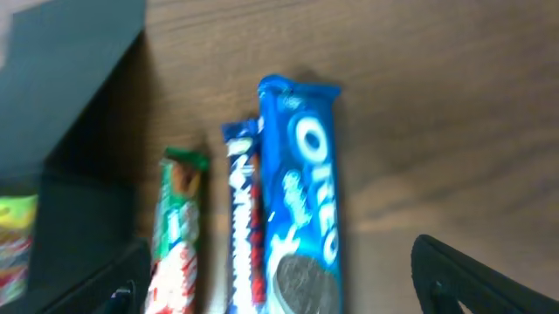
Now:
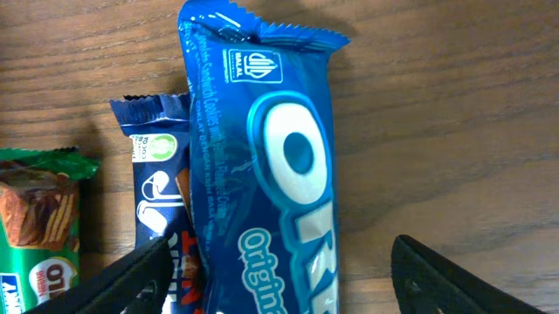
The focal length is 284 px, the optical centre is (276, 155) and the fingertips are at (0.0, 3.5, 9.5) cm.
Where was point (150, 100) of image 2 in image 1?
[240, 125]
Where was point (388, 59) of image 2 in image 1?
[364, 100]
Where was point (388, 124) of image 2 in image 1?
[366, 133]
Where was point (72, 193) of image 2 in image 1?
[199, 174]
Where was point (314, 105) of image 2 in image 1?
[320, 117]
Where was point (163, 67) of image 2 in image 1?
[244, 110]
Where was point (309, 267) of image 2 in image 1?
[318, 191]
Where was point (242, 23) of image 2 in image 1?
[287, 86]
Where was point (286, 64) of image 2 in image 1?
[306, 101]
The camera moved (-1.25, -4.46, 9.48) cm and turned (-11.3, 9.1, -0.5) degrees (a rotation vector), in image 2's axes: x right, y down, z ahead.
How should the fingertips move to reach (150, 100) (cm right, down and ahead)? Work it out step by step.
Match in image 1: (240, 125)
Lens distortion: small
With the camera's turn undone = (240, 125) rotated by (11.3, -9.1, 0.5) degrees = (191, 64)
Shift in x = 191 - 150 = 41 px
Pixels from centre = 191 - 276 = -85 px
Depth = (focal length × move right - pixels from centre × move ahead) / shift = (284 × (-1.25) - (-85) × 9.48) / 41 = (-355 - (-805.8)) / 41 = 450.8 / 41 = 11.0 cm
Right of the camera = (x - centre x) × depth / focal length = (150 - 276) × 11.0 / 284 = -4.9 cm
Down from the camera = (y - centre y) × depth / focal length = (100 - 155) × 11.0 / 284 = -2.1 cm
Offset = (right, down, depth) - fingertips = (-4.9, -2.1, 11.0) - (0.0, 3.5, 9.5) = (-4.9, -5.6, 1.5) cm
Would the fingertips close on that exact spot? no
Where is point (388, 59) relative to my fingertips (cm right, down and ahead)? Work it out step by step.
Match in image 1: (364, 100)
Lens distortion: small
With the camera's turn undone = (364, 100) rotated by (11.3, -9.1, 0.5) degrees = (321, 43)
Shift in x = 321 - 388 = -67 px
Pixels from centre = 321 - 276 = 45 px
Depth = (focal length × move right - pixels from centre × move ahead) / shift = (284 × (-1.25) - 45 × 9.48) / (-67) = (-355 - 426.6) / (-67) = -781.6 / (-67) = 11.7 cm
Right of the camera = (x - centre x) × depth / focal length = (388 - 276) × 11.7 / 284 = 4.6 cm
Down from the camera = (y - centre y) × depth / focal length = (59 - 155) × 11.7 / 284 = -4.0 cm
Offset = (right, down, depth) - fingertips = (4.6, -4.0, 11.7) - (0.0, 3.5, 9.5) = (4.6, -7.5, 2.2) cm
Would the fingertips close on that exact spot? no
